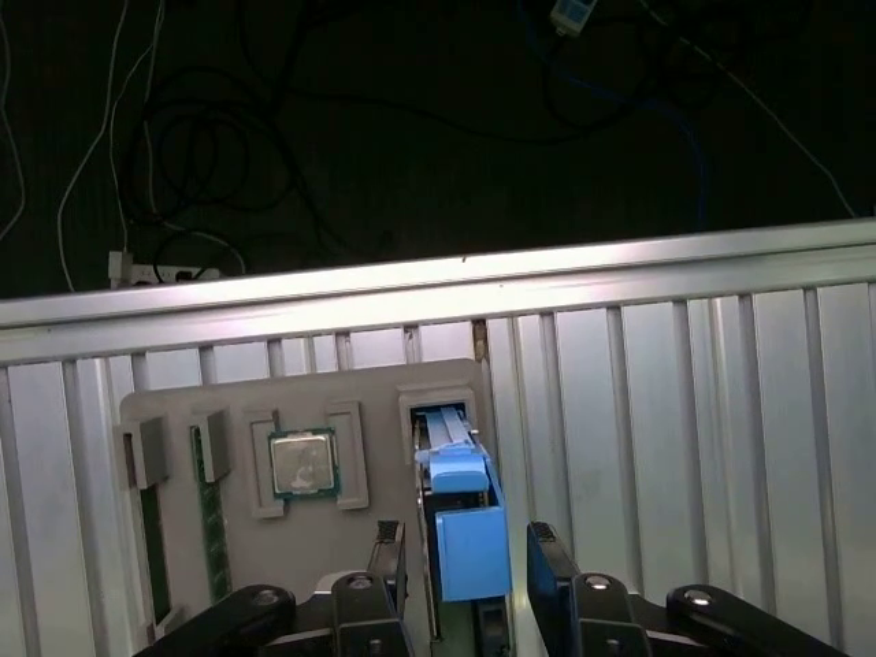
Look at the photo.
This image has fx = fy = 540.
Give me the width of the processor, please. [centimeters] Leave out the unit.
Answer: 3.5
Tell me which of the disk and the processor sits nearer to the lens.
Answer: disk
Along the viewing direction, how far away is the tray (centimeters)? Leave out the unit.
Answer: 30.9
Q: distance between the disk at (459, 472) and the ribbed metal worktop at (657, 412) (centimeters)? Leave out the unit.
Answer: 20.0
